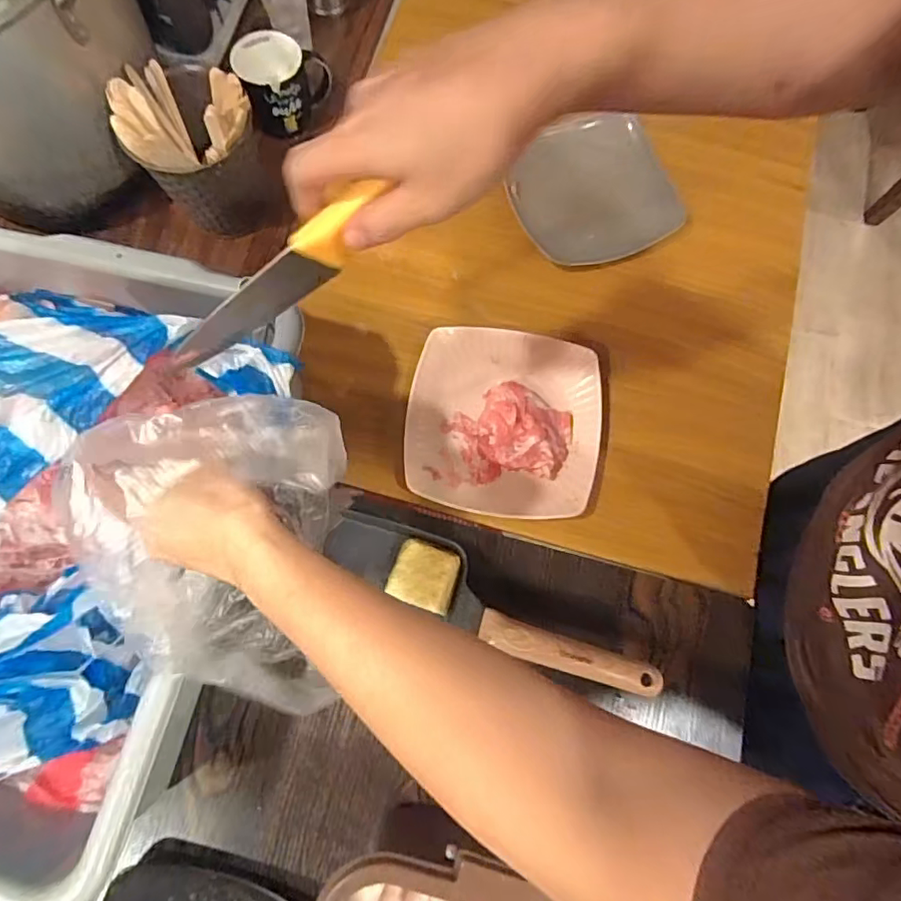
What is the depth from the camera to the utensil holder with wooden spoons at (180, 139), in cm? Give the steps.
Edges: (148, 61), (261, 229)
Real size across the view ~ 23.9 cm
Apparent size = sqrt((261 - 148)**2 + (229 - 61)**2) = 202 px
Focal length ~ 560 px
Distance from the camera = focal length * real size / apparent size = 560 * 23.9 / 202 = 66.3 cm
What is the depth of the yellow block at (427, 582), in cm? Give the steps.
Edges: (394, 564), (456, 587)
Real size across the view ~ 6.9 cm
Apparent size = sqrt((456 - 394)**2 + (587 - 564)**2) = 66 px
Distance from the camera = focal length * real size / apparent size = 560 * 6.9 / 66 = 58.5 cm
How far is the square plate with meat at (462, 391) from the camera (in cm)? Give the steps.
Edges: (404, 424), (602, 424)
Real size across the view ~ 22.1 cm
Apparent size = 602 - 404 = 198 px
Distance from the camera = focal length * real size / apparent size = 560 * 22.1 / 198 = 62.5 cm
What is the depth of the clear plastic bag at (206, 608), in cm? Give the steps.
Edges: (284, 397), (284, 713)
Real size across the view ~ 21.8 cm
Apparent size = 713 - 397 = 316 px
Distance from the camera = focal length * real size / apparent size = 560 * 21.8 / 316 = 38.6 cm
